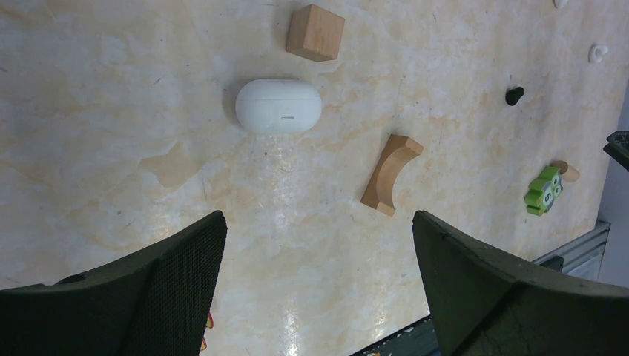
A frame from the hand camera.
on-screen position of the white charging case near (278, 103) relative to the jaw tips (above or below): above
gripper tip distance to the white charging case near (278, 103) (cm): 11.1
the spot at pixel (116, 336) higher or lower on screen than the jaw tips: lower
